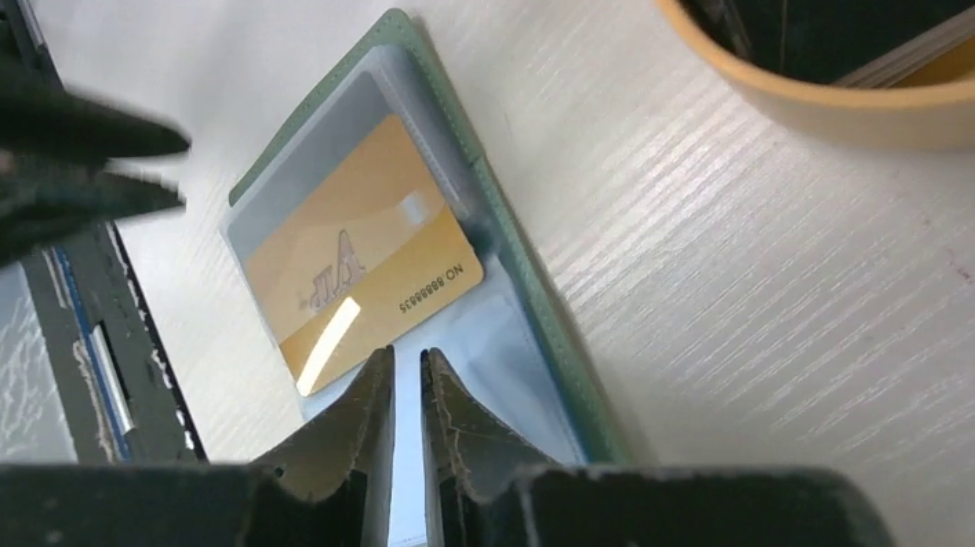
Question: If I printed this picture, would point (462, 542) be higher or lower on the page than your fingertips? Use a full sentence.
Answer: Point (462, 542) is lower in the picture.

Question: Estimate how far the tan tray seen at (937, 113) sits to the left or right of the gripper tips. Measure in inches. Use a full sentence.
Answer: The lateral offset of the tan tray from the gripper fingertips is 3 inches right.

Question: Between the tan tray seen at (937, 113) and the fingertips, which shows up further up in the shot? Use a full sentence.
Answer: The tan tray seen at (937, 113) is further up in the shot.

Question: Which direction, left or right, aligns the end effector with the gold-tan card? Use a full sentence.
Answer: Horizontally, the gold-tan card is offset from the gripper to the left.

